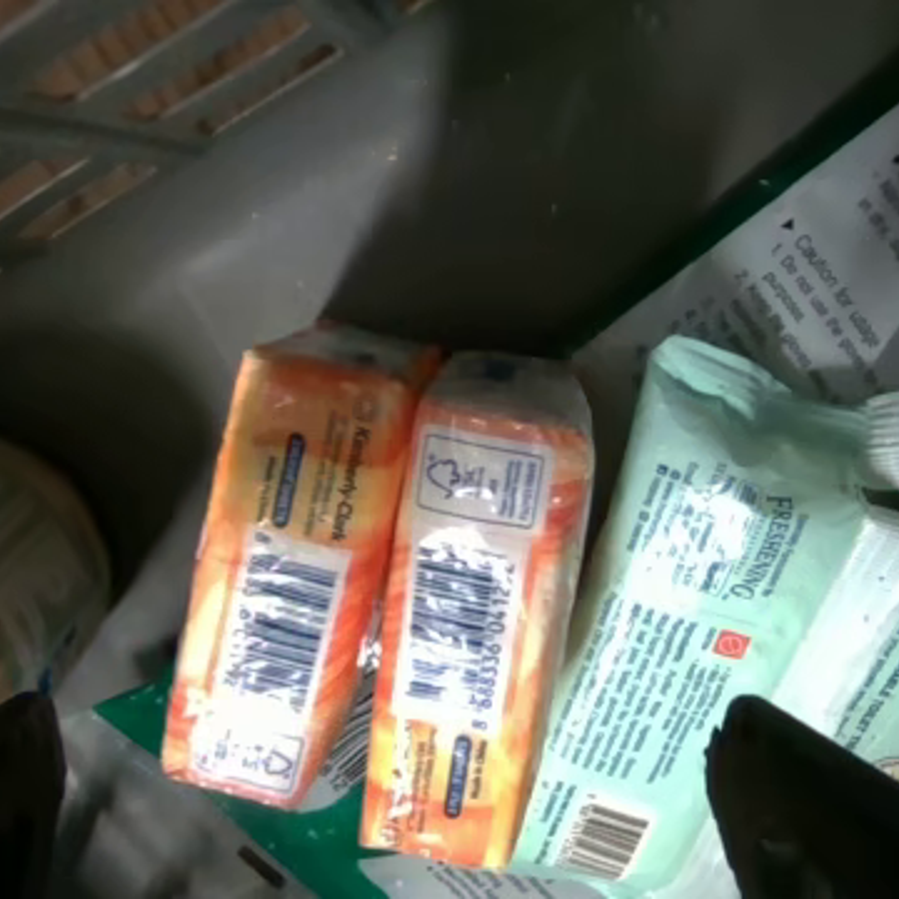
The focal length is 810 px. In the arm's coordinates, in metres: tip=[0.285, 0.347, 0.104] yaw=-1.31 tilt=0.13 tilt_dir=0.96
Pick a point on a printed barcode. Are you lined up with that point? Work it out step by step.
Printed barcode: pixel (608, 832)
Spot straight below the gripper: (383, 631)
Error right in the picture ≈ 0.045 m
Error up in the picture ≈ -0.067 m
Picture right, in the arm's axes = (cos(yaw), sin(yaw)) = (cos(-1.31), sin(-1.31)) = (0.258, -0.966)
Picture up, in the arm's axes = (-sin(yaw), cos(yaw)) = (0.966, 0.258)
Move = error right · picture right + error up · picture up = 0.045 · (0.258, -0.966) + (-0.067) · (0.966, 0.258) = (-0.053, -0.061) m
Goal = tip + move = (0.285, 0.347) + (-0.053, -0.061) = (0.232, 0.286) m
Length of the move = √((-0.053)² + (-0.061)²) = 0.081 m
Lined up (within 0.02 m)? 0.081 ≥ 0.02, so no
